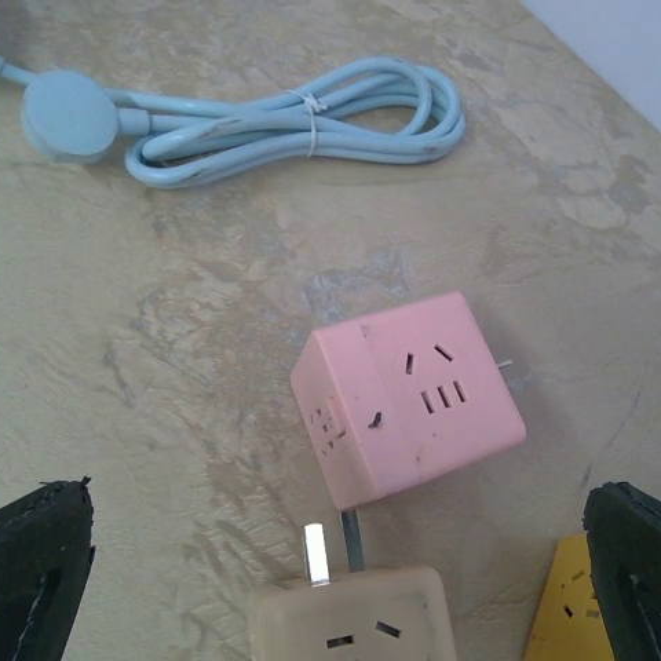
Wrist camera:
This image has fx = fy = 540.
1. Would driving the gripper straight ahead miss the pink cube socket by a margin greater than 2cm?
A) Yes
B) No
A) Yes
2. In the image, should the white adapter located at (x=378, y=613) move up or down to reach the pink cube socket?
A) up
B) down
A) up
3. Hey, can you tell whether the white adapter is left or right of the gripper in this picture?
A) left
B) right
B) right
